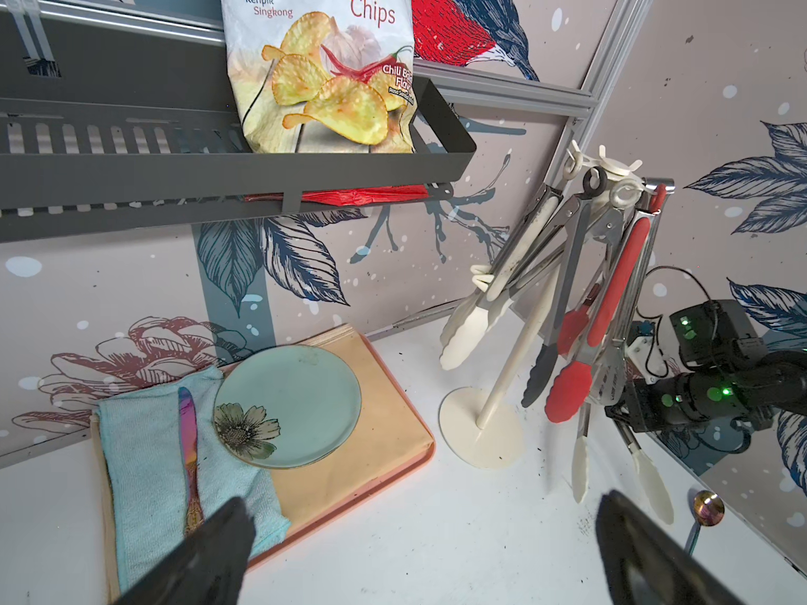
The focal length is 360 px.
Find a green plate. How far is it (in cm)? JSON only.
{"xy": [289, 396], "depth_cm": 52.8}
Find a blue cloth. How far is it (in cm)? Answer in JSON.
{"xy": [138, 416], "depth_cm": 44.9}
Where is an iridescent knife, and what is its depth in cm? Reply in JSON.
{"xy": [187, 407], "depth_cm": 48.6}
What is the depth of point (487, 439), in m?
0.562
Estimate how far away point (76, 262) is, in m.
0.385
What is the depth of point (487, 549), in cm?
44.8
